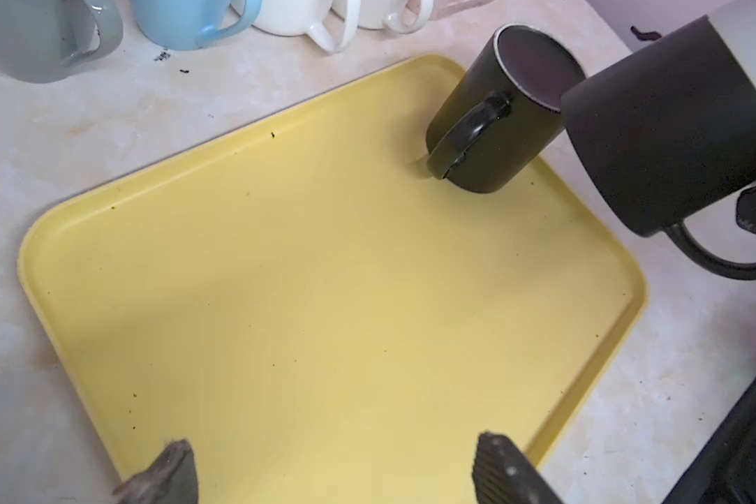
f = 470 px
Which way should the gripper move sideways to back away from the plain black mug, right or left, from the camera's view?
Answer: left
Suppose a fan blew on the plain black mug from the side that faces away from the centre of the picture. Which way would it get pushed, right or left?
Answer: left
